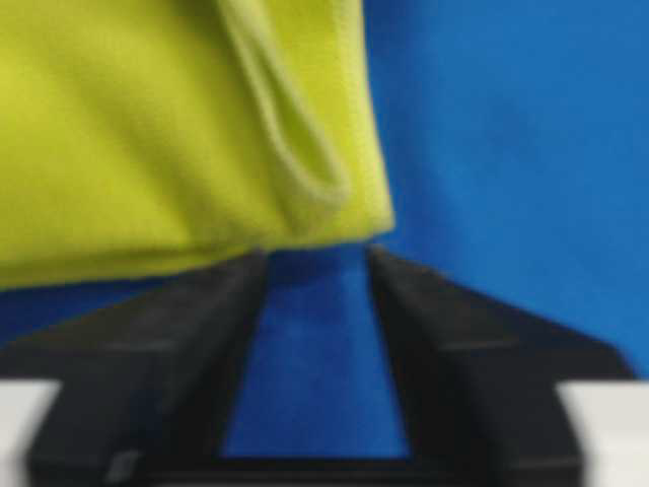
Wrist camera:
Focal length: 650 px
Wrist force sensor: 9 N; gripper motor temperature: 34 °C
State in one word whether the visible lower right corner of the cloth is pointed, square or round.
Square
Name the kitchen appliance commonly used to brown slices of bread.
A toaster
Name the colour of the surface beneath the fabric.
Blue
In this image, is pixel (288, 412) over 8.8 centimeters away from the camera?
yes
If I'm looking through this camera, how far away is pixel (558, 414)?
approximately 8.8 centimeters
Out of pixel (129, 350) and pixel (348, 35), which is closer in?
pixel (129, 350)
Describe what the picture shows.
A folded yellow-green cloth lies on a blue surface, with the dark fingers of a gripper reaching in from the bottom edge.
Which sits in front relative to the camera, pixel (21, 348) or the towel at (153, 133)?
pixel (21, 348)
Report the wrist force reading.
9 N
